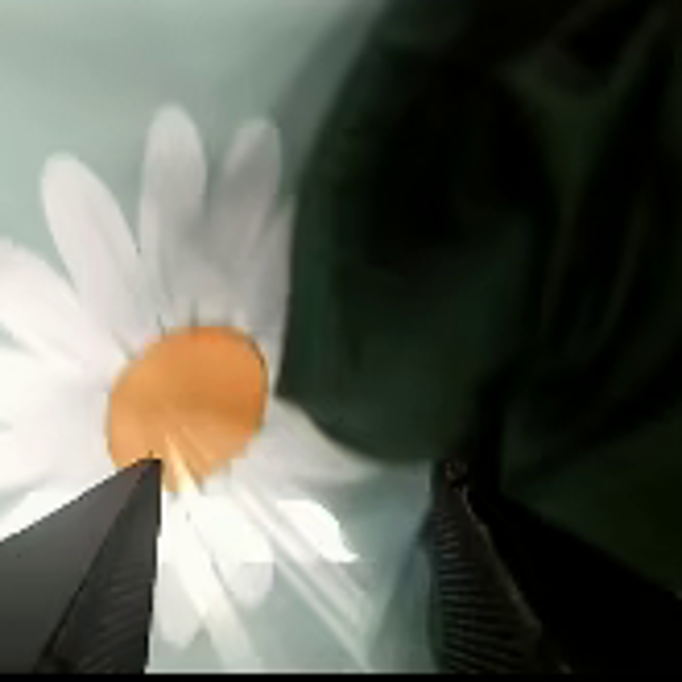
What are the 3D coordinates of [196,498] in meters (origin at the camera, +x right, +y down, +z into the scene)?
(-0.033, 0.036, 0.225)

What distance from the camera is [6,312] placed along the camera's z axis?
7.19 inches

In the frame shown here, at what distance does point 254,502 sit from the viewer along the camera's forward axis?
235mm

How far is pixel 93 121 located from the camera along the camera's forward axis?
179 mm

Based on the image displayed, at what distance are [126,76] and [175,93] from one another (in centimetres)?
1.0

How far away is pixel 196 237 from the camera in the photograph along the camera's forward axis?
7.86 inches

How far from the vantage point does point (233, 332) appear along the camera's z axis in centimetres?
21.3

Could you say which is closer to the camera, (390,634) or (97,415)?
(97,415)

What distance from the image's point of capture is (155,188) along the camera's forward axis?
0.19 m

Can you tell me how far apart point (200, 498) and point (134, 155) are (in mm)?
82

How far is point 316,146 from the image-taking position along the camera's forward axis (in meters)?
0.21

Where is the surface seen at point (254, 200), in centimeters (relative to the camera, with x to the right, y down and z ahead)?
(-1.8, -2.9, 20.5)

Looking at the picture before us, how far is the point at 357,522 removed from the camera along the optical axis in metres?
0.26

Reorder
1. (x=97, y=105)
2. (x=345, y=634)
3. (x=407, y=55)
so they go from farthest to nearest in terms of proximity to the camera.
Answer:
(x=345, y=634), (x=407, y=55), (x=97, y=105)

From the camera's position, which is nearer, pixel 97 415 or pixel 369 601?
pixel 97 415

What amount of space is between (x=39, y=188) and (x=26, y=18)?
29 millimetres

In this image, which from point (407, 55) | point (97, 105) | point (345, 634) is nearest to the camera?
point (97, 105)

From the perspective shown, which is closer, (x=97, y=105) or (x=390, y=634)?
(x=97, y=105)

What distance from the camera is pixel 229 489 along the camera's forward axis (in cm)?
23.0

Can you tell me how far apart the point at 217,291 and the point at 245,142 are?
31 mm

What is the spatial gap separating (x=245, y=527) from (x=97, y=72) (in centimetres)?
11.3

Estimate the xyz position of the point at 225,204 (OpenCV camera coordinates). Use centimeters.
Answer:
(-2.3, -2.8, 20.1)

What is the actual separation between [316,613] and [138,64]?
15.1cm
